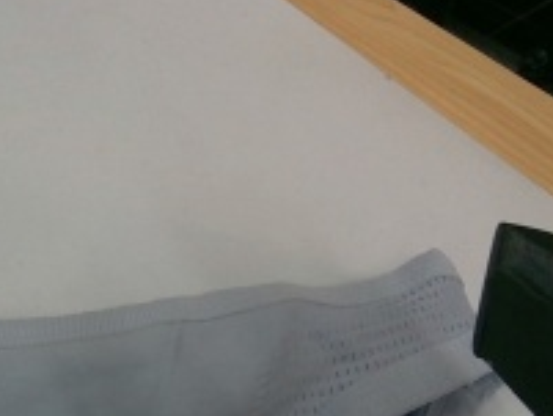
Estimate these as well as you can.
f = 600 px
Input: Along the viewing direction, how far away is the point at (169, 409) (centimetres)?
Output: 14.9 cm
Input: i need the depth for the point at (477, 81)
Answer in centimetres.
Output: 39.6 cm
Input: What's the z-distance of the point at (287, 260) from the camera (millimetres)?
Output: 250 mm
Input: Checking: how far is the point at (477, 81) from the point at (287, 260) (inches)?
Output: 8.3 in
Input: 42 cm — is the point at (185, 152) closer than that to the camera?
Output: Yep
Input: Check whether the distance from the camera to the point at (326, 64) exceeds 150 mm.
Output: Yep
